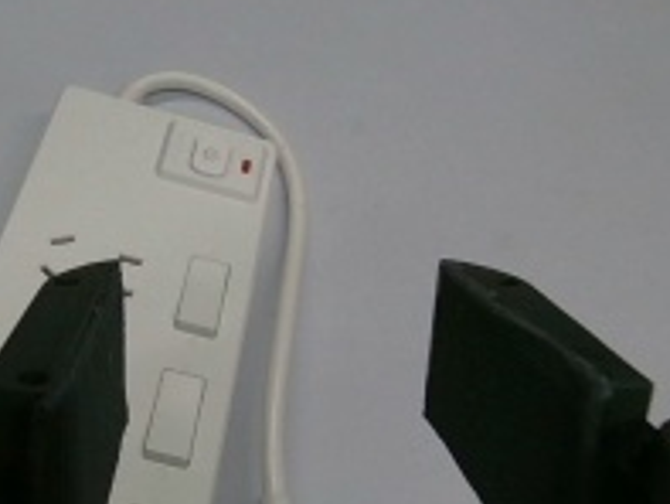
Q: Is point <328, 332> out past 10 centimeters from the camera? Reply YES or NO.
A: YES
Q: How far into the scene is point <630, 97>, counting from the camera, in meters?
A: 0.418 meters
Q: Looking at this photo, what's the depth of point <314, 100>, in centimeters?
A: 34.4 centimeters
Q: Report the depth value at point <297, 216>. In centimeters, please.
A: 29.5 centimeters
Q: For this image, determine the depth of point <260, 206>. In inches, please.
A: 10.6 inches
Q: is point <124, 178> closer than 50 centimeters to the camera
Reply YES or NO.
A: YES
